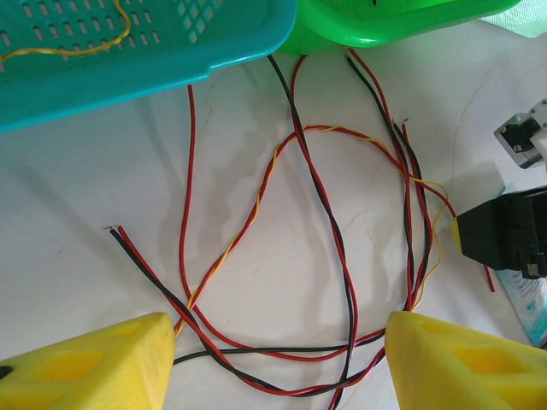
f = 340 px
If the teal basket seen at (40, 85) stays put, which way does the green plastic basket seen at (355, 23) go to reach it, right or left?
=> Left.
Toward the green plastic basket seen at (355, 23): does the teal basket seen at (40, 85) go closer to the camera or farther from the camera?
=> Farther.
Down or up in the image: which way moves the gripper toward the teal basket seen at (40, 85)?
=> Up.
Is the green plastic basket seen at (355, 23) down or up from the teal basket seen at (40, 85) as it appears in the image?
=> Up.
